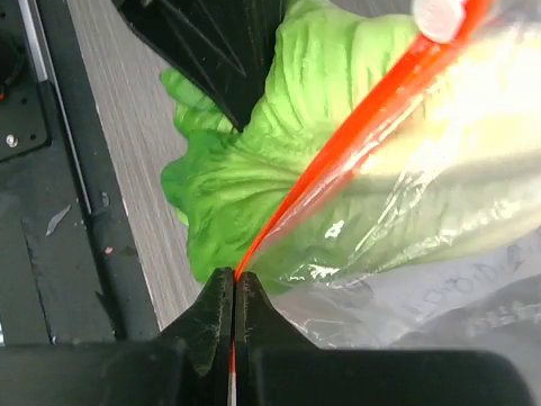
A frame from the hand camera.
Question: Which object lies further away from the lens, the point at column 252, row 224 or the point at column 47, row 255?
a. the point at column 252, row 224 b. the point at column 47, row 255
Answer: b

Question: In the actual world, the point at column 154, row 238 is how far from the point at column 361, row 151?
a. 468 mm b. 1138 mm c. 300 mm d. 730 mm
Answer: c

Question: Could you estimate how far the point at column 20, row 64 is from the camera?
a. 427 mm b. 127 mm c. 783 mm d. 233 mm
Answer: a

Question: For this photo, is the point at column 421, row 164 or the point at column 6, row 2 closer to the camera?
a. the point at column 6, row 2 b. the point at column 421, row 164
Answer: b

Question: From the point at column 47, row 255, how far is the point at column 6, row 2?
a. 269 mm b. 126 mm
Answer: a

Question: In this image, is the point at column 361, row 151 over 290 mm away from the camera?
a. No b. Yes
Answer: a

